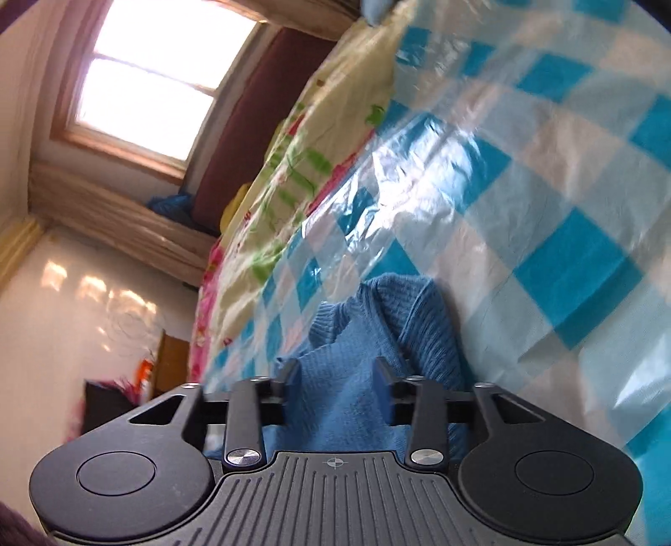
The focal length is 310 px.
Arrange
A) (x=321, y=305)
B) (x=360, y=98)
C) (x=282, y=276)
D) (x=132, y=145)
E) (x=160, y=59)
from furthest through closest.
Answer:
(x=132, y=145), (x=160, y=59), (x=282, y=276), (x=360, y=98), (x=321, y=305)

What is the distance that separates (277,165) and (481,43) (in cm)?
77.9

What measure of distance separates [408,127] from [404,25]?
0.515 ft

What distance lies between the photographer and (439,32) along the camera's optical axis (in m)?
0.251

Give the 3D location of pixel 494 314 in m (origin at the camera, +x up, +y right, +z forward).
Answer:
(-0.014, 0.086, 0.156)

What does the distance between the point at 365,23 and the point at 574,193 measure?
91.7 centimetres

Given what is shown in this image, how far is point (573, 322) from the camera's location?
117mm

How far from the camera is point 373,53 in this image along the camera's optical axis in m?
0.336

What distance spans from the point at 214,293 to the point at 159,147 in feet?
5.722

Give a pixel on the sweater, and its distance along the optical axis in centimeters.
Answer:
(348, 349), 24.9 centimeters

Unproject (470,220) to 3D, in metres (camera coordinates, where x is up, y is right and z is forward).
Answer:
(0.045, 0.087, 0.188)

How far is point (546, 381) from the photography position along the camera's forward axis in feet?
0.393

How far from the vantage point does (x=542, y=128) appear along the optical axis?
15.1cm

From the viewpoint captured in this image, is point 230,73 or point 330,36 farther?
point 230,73

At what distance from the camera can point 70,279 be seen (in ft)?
5.782

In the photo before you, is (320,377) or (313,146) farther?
(313,146)

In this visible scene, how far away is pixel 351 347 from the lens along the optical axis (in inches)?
9.80

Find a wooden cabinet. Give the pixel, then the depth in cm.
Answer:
(172, 357), 148.0 cm

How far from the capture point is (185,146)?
2.065 m
